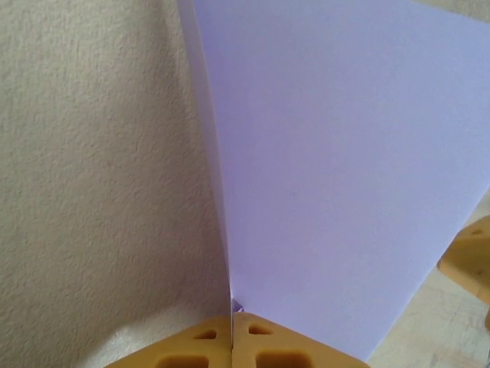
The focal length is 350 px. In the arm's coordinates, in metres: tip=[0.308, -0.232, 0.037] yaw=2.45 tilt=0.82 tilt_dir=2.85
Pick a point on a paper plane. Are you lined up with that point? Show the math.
Paper plane: pixel (349, 167)
Spot straight below the gripper: (181, 303)
Offset right in the image ≈ 0.081 m
Offset up in the image ≈ 0.039 m
Image right, in the arm's axes = (cos(yaw), sin(yaw)) = (cos(2.45), sin(2.45)) = (-0.770, 0.638)
Image up, in the arm's axes = (-sin(yaw), cos(yaw)) = (-0.638, -0.770)
Move = offset right * image right + offset up * image up = 0.081 * (-0.770, 0.638) + 0.039 * (-0.638, -0.770) = (-0.087, 0.022) m
New position = tip + move = (0.308, -0.232) + (-0.087, 0.022) = (0.221, -0.210) m
Distance to move = sqrt((-0.087)^2 + 0.022^2) = 0.090 m
Lined up (within 0.02 m)? 0.090 >= 0.02, so no
